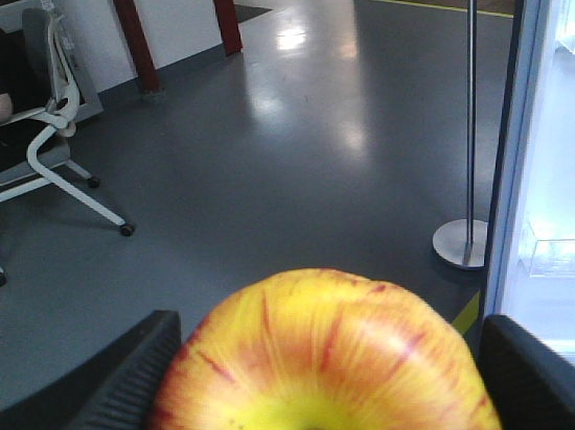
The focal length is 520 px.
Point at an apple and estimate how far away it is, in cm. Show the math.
Location: (321, 379)
Opposite edges: (164, 378), (480, 378)
Apparent size = 480 − 164 = 316 px
Physical size ≈ 5.7 cm
Distance from the camera = focal length × physical size / apparent size = 520 × 5.7 / 316 = 9.4 cm
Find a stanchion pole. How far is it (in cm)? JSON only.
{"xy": [458, 240], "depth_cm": 191.1}
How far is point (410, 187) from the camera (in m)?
2.28
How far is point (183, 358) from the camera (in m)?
0.10
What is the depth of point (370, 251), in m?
1.96
